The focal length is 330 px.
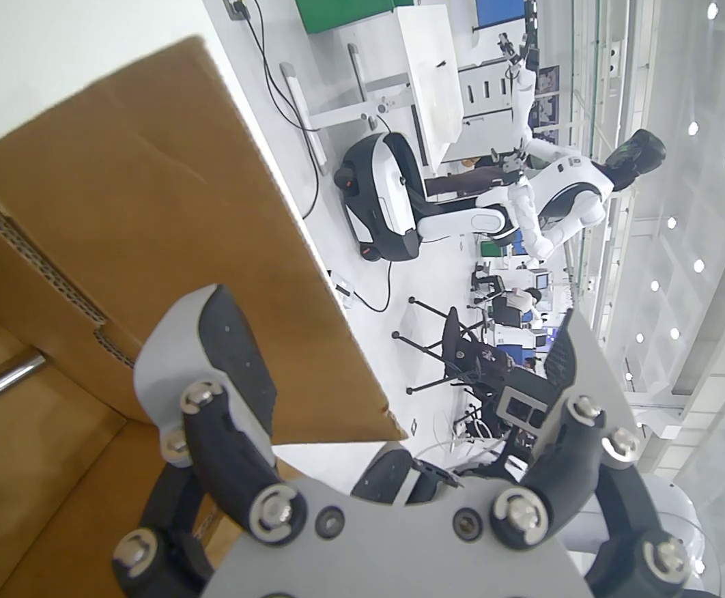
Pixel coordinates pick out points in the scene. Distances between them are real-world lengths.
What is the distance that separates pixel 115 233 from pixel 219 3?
1486 millimetres

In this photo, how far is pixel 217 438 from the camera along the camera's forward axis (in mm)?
75

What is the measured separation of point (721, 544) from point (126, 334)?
769.9 cm

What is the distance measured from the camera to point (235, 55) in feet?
3.90

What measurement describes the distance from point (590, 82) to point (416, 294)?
5059mm

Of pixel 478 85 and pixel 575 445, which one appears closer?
pixel 575 445

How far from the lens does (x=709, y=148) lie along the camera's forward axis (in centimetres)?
395.6

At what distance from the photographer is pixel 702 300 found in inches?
183.55

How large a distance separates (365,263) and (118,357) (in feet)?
6.31

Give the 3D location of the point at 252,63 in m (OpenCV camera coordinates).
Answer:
(-0.433, -0.917, 1.266)

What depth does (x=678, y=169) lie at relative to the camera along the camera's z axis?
4.56 metres

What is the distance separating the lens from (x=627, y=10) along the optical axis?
3.84 metres

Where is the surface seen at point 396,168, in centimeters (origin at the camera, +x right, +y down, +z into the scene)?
(17.6, -67.9, 167.4)

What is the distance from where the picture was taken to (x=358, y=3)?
135.6 cm

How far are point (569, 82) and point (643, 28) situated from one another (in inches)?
47.31

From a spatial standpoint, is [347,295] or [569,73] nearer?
[347,295]

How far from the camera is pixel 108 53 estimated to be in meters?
0.29

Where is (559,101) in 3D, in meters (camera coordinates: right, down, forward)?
(3.342, -3.398, 5.079)

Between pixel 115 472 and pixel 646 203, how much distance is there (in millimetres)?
7177

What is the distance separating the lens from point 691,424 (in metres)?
5.21

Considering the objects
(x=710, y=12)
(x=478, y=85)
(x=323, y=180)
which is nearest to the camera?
(x=323, y=180)

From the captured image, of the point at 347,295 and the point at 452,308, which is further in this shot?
the point at 452,308

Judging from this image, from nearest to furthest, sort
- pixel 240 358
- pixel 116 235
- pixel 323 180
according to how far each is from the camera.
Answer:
pixel 240 358 < pixel 116 235 < pixel 323 180
